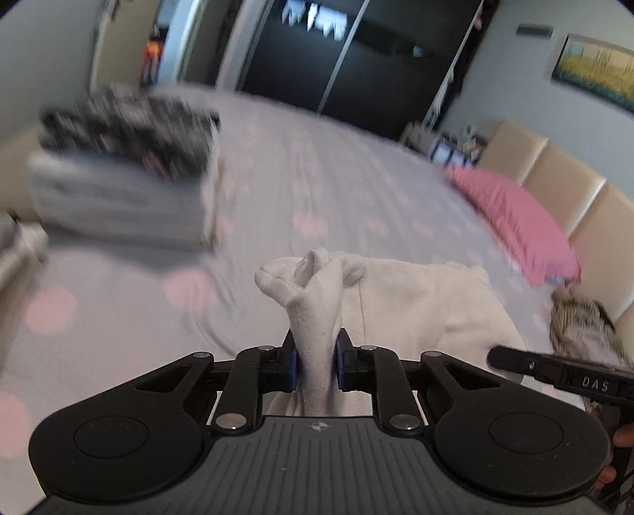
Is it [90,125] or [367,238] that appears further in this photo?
[367,238]

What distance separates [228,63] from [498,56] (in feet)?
7.349

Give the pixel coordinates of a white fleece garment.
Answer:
(416, 301)

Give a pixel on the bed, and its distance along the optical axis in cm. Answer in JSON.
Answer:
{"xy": [317, 178], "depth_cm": 74.6}

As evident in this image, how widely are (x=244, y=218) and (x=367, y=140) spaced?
3.679 ft

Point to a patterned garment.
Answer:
[583,325]

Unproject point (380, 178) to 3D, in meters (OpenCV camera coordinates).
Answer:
(0.207, -0.292, 0.962)

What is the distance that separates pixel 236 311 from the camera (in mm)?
341

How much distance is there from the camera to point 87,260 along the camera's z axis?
29.6cm

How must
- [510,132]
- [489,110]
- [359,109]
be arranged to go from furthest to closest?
[359,109]
[489,110]
[510,132]

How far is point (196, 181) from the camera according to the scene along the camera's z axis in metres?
0.317

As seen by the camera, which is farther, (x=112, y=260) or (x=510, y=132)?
(x=510, y=132)

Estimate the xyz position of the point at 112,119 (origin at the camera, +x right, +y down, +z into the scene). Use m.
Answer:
(-0.228, -0.159, 0.237)

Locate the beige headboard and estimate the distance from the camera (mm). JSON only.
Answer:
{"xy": [563, 174], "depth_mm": 1081}

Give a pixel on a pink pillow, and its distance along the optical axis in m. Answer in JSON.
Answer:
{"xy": [515, 222], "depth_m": 0.985}

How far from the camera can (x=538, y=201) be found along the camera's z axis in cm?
123.7

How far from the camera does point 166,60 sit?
2.603 m

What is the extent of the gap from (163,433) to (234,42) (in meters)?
2.577

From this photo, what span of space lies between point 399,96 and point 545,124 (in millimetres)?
1308

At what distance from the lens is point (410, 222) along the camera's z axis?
2.505 feet

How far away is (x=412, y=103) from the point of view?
7.389 ft

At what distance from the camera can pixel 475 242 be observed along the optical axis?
0.876 metres
